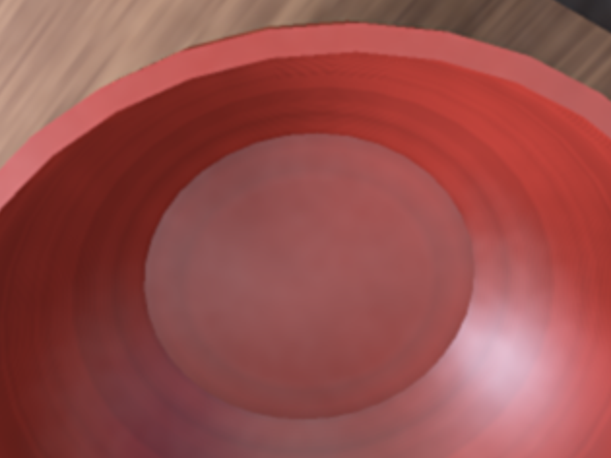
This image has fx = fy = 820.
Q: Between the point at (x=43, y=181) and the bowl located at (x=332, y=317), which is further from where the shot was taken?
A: The bowl located at (x=332, y=317).
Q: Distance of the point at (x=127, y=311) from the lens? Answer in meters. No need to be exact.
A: Approximately 0.14 m.
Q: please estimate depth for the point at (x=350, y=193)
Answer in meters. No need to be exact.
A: Approximately 0.14 m.
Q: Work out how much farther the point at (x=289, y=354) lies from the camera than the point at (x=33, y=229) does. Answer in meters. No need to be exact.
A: Approximately 0.04 m.
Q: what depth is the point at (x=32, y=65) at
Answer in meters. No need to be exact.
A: Approximately 0.13 m.
